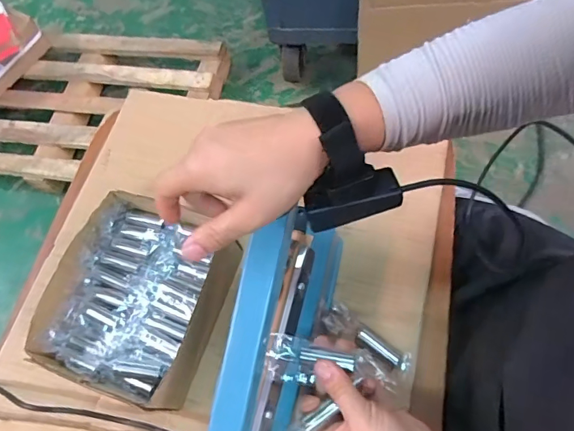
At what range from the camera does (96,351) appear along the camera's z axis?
1.492ft

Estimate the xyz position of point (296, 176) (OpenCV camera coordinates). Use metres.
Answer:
(0.006, -0.025, 0.284)

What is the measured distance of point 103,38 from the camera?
4.571 feet

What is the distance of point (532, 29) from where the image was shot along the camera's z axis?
28.6cm

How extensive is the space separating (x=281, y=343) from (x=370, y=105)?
0.230 metres

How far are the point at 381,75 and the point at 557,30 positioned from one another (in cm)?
11.4

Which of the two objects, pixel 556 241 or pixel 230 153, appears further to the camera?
pixel 556 241

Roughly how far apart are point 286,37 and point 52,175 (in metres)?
0.739

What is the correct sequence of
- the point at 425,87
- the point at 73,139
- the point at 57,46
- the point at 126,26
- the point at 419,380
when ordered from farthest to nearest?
the point at 126,26
the point at 57,46
the point at 73,139
the point at 419,380
the point at 425,87

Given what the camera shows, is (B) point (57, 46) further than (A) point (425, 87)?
Yes

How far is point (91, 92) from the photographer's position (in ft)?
4.319

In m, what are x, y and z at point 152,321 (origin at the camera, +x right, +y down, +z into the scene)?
(-0.142, 0.112, 0.461)

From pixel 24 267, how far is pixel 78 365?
89.4 cm

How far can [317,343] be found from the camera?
0.392 metres

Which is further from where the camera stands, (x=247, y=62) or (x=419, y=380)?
(x=247, y=62)

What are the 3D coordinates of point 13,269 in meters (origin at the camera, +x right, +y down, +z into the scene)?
(-0.747, 0.148, 1.191)

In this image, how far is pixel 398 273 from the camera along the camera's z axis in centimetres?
50.4

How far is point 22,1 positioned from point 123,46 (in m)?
0.688

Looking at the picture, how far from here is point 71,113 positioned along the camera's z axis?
4.233ft

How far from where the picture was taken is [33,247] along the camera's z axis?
3.967ft

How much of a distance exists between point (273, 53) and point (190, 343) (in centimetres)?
109.2

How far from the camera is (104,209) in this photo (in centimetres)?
49.3

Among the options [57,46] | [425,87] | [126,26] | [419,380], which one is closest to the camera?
[425,87]
